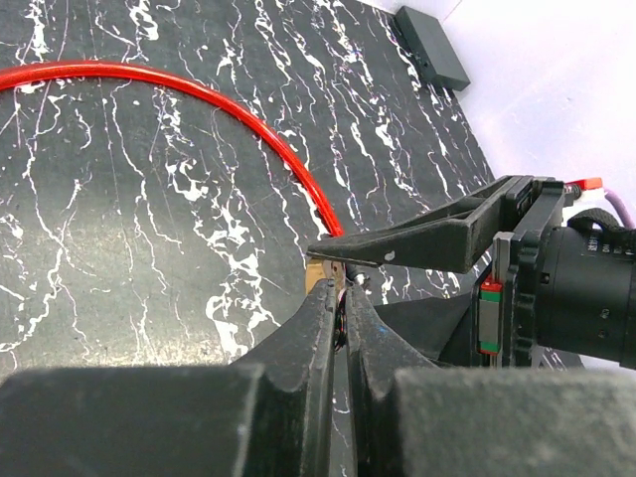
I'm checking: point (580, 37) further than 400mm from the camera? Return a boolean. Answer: True
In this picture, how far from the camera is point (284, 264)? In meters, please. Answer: I'd say 0.420m.
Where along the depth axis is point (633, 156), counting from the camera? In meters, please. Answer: Estimated at 0.577m.
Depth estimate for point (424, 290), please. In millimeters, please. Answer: 508mm or so.
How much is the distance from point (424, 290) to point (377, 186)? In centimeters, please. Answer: About 14.4cm apart.
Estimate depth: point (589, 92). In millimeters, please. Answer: Roughly 620mm.
